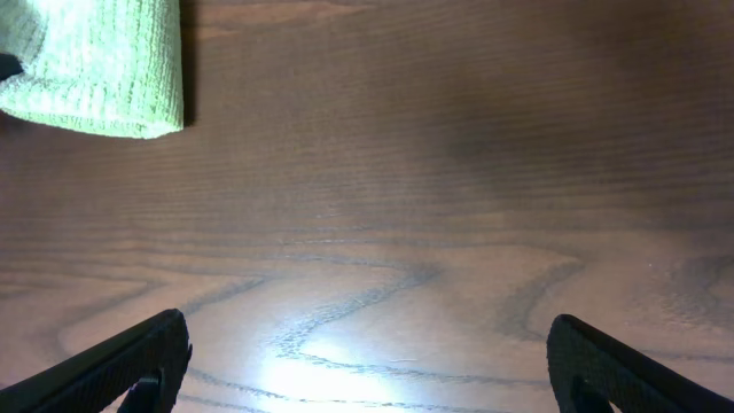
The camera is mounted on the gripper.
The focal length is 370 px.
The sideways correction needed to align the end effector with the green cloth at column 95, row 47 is 187mm left.
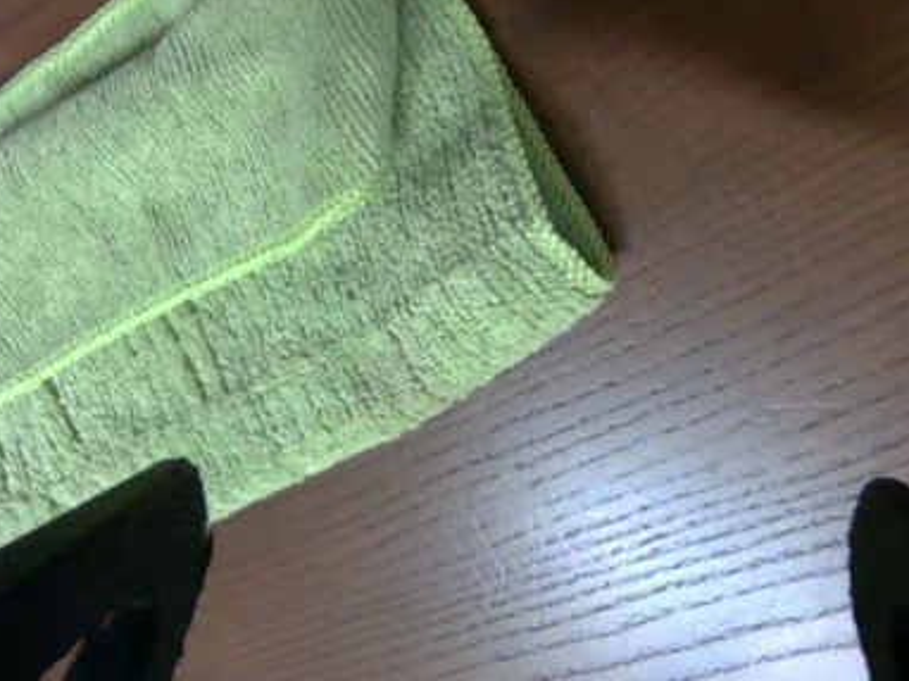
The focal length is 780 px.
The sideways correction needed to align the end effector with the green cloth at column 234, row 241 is 70mm left.
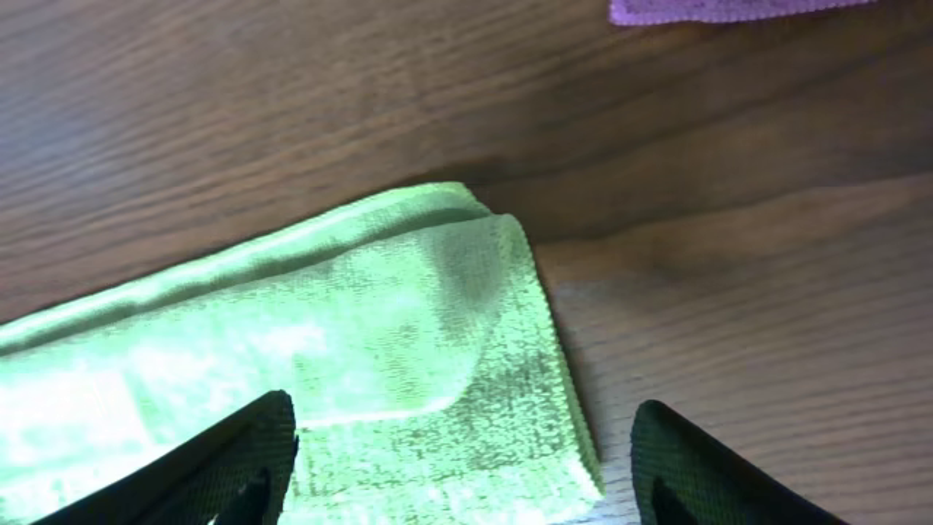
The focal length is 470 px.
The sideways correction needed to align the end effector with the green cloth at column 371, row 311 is 32mm left.
